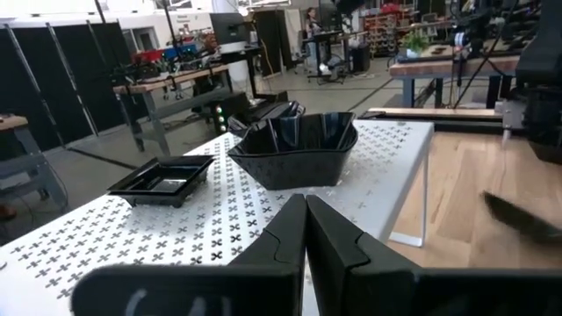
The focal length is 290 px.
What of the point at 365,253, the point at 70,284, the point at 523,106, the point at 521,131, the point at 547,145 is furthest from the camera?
the point at 523,106

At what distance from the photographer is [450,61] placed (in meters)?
1.611

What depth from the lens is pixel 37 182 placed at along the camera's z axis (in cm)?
244.3

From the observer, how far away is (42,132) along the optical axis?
359.8 centimetres

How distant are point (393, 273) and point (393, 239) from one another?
350 millimetres

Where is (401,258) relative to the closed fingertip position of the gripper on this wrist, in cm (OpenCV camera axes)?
(1.6, 0.2, -4.8)

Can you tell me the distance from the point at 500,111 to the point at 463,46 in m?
1.162

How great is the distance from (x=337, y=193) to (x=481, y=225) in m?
0.288

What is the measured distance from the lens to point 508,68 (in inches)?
55.25

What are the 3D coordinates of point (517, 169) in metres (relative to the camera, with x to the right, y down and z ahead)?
(0.401, 0.016, 0.480)

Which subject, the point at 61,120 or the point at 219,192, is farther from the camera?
the point at 61,120

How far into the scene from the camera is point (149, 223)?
8.11 inches

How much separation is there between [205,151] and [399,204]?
218 mm

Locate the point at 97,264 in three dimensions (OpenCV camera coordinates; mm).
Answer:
(-112, 63, 170)

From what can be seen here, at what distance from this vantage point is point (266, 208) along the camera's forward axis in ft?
0.666

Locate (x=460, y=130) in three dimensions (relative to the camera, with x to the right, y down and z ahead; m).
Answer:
(0.413, -0.070, 0.656)

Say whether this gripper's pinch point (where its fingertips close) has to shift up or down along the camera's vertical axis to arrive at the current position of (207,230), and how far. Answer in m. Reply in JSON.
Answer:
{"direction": "down", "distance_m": 0.027}

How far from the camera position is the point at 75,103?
3790mm

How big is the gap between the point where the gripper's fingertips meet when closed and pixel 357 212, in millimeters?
82

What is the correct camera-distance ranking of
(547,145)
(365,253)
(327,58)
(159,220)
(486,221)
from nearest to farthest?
1. (365,253)
2. (159,220)
3. (486,221)
4. (547,145)
5. (327,58)

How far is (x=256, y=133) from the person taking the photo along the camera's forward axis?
257 millimetres

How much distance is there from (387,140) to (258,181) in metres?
0.139

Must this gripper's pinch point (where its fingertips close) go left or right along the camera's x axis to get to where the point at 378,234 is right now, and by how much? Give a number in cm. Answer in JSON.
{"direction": "right", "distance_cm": 4.4}

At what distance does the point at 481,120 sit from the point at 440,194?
0.329 meters

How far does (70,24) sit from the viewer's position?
367.8cm

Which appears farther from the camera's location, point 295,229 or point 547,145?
point 547,145

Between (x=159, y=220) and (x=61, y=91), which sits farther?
(x=61, y=91)
